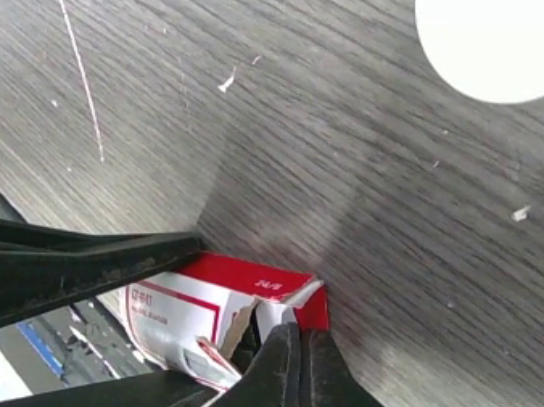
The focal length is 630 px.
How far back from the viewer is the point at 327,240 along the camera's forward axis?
0.483ft

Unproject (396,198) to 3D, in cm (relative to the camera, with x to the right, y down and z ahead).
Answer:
(2.6, -0.1, 13.0)

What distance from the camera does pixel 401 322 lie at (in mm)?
137

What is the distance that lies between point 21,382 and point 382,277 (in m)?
0.27

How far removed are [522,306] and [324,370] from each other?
1.56 inches

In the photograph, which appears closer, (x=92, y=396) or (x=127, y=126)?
(x=92, y=396)

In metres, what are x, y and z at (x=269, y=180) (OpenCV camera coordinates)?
(0.000, -0.005, 0.156)

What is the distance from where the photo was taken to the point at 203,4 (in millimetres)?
156

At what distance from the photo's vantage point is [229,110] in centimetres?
16.0

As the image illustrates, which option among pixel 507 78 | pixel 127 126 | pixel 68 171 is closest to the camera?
pixel 507 78

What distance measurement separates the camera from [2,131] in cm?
26.5

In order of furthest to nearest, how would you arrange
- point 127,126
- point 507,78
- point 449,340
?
point 127,126
point 449,340
point 507,78

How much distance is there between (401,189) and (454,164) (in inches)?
0.54

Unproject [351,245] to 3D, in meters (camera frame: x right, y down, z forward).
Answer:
(0.018, 0.010, 0.142)

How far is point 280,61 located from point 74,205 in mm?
124

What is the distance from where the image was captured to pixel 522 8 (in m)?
0.06

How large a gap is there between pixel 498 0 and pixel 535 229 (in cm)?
5.7

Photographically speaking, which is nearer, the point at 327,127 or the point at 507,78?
the point at 507,78

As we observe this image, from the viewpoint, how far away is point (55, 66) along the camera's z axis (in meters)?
0.22

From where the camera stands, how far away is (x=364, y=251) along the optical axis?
5.51 inches

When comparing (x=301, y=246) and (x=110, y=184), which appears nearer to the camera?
(x=301, y=246)

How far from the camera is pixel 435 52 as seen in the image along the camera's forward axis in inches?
2.73
